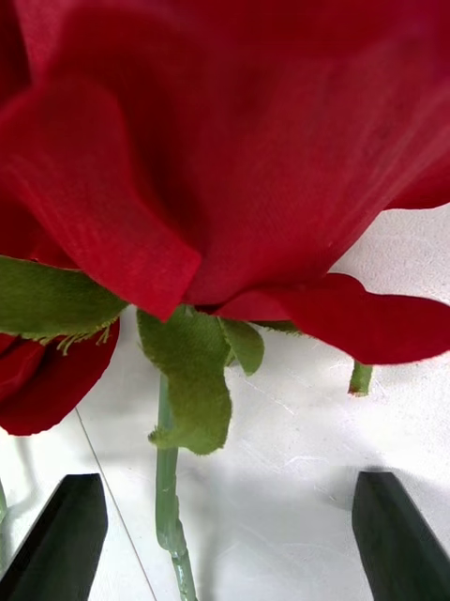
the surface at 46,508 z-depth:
8.9 centimeters.
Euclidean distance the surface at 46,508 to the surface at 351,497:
8.0 centimeters.
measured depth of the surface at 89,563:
9.2 centimeters.
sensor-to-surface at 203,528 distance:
12.2 centimeters.
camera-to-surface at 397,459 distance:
9.5 centimeters.
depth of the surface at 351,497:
10.2 centimeters.
